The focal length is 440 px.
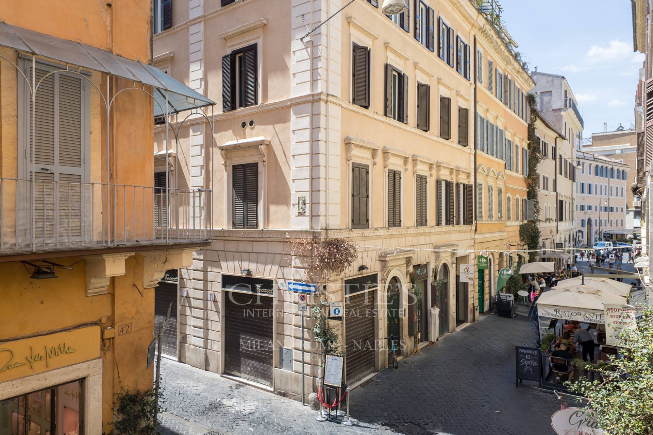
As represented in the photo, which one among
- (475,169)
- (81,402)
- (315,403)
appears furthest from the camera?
(475,169)

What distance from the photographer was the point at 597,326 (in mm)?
14883

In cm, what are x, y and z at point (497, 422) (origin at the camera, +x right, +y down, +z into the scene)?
(406, 488, 1034)

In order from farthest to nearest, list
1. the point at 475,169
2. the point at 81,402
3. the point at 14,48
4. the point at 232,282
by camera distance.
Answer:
the point at 475,169 > the point at 232,282 > the point at 81,402 > the point at 14,48

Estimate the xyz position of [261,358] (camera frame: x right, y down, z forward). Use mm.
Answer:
(-1902, 4105, 12664)

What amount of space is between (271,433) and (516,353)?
8.06m

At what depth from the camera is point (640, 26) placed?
17.6 metres

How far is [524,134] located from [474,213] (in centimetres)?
1327

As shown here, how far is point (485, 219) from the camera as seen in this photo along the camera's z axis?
2294 centimetres

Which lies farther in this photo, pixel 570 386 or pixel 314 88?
pixel 314 88

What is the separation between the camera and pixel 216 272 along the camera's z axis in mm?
13617

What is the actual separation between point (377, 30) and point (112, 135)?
9.28 meters

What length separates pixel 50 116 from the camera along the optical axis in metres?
6.20

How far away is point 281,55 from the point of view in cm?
1209

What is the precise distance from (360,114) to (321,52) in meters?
2.21

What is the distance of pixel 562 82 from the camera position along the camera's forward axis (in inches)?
1729

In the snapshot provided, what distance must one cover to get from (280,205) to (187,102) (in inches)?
183

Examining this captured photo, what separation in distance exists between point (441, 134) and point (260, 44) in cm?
848

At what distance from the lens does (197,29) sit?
46.3ft

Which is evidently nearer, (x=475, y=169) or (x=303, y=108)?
(x=303, y=108)

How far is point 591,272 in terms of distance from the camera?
38.9 m

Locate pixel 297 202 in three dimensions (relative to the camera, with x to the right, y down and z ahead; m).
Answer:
(-0.77, -0.41, 11.67)

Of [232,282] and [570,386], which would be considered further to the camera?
[232,282]
